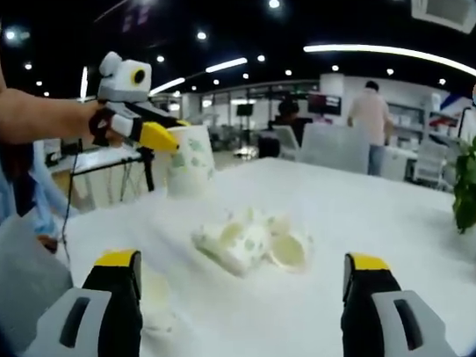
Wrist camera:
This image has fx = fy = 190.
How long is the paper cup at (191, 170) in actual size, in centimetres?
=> ~8.2 cm.
